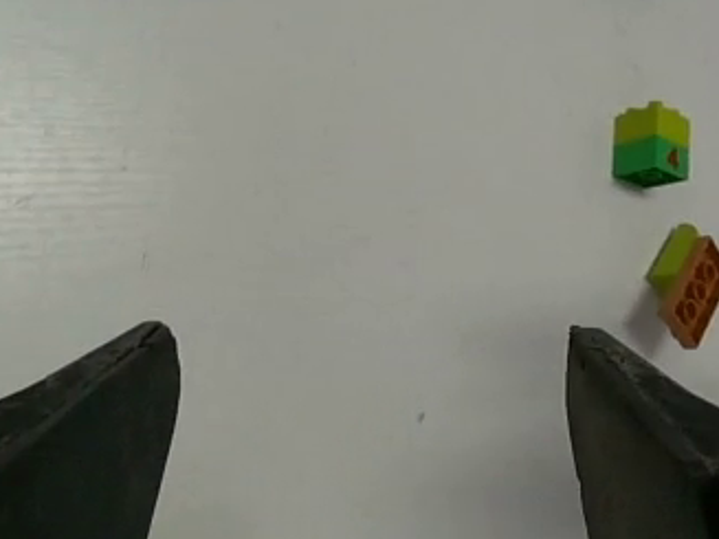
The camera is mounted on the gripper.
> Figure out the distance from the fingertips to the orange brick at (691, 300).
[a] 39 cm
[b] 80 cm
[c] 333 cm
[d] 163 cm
a
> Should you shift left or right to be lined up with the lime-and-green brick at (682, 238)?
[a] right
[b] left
a
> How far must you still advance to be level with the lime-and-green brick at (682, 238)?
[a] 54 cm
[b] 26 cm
b
